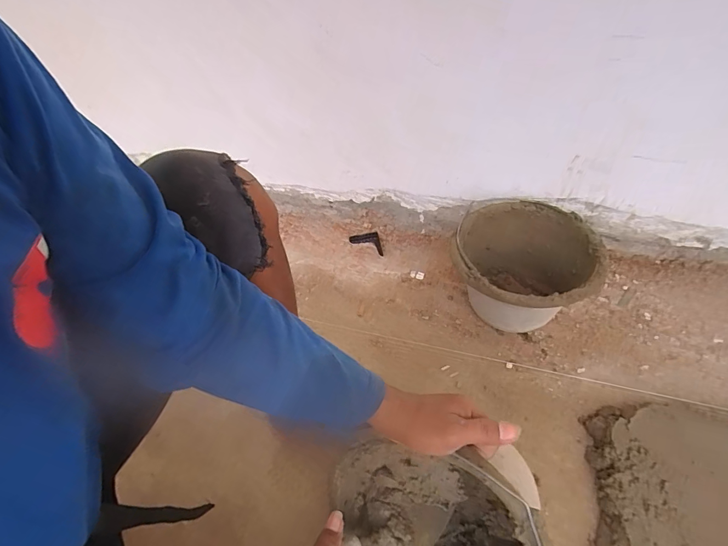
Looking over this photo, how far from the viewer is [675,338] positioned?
719 millimetres

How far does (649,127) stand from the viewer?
0.670m

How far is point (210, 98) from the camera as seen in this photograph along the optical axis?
0.952 m

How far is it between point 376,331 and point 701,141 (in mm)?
691

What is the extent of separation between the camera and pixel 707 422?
0.567 metres

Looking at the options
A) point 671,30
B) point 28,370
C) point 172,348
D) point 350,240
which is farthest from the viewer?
point 350,240

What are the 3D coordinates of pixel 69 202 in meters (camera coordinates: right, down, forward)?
(-0.169, -0.041, 0.217)

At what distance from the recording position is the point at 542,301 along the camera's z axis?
603 mm

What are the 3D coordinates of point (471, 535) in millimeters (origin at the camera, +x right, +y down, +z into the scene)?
(145, 356, 513)

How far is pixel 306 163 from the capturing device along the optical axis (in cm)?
99.9

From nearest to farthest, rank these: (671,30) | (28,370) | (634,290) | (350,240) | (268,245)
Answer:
(28,370)
(268,245)
(671,30)
(634,290)
(350,240)

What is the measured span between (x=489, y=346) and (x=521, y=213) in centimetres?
27.7

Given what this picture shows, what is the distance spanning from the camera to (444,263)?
924mm

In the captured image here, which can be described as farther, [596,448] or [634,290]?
[634,290]

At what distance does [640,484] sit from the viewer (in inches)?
20.57

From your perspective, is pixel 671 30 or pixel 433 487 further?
pixel 671 30

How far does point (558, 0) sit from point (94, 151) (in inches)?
22.22

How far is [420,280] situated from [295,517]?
0.525m

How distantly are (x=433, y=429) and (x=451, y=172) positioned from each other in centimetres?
65.2

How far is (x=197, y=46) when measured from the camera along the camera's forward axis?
2.911 feet

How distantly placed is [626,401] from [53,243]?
30.36 inches

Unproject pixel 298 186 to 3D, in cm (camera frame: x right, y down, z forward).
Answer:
(-18.0, -23.7, 103.8)

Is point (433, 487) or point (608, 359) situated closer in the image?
point (433, 487)
